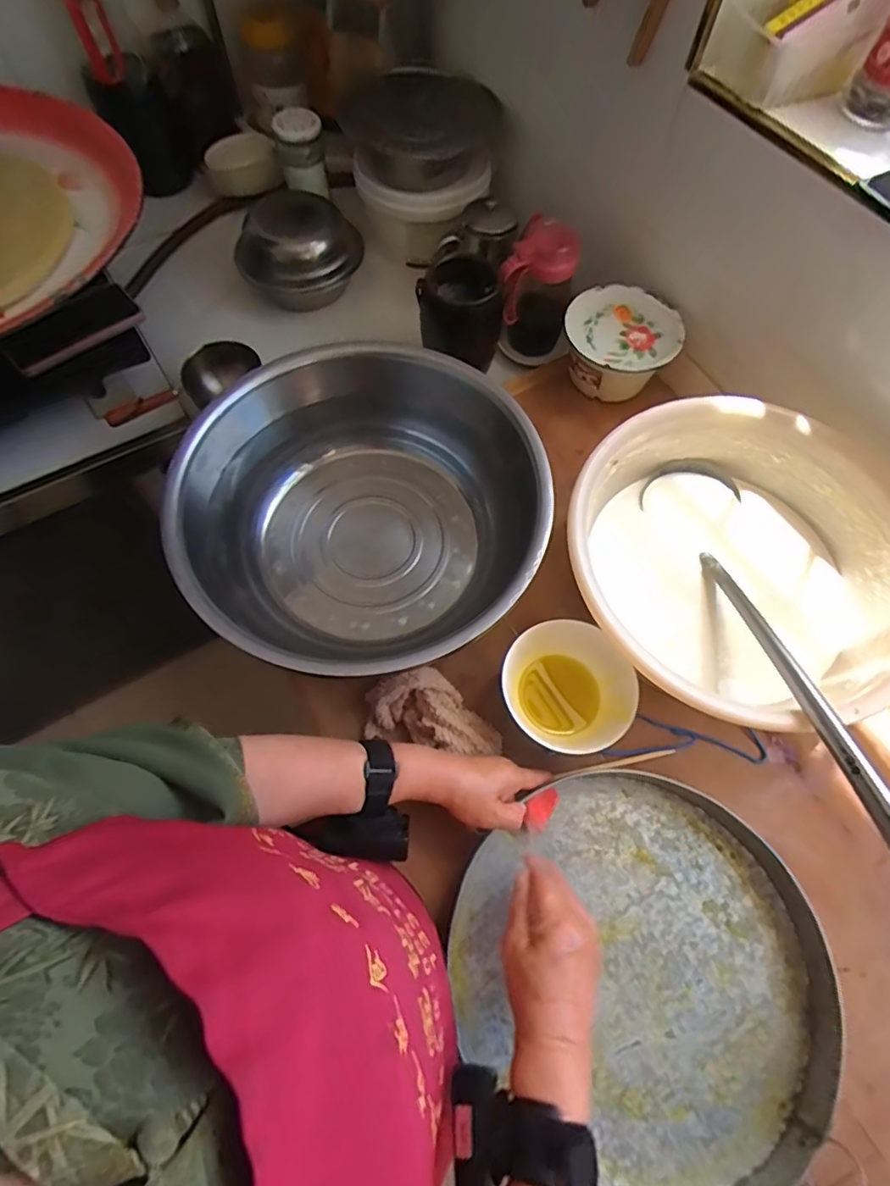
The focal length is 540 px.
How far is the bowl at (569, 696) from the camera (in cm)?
54.6
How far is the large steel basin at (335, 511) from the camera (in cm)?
58.7
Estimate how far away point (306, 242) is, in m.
0.776
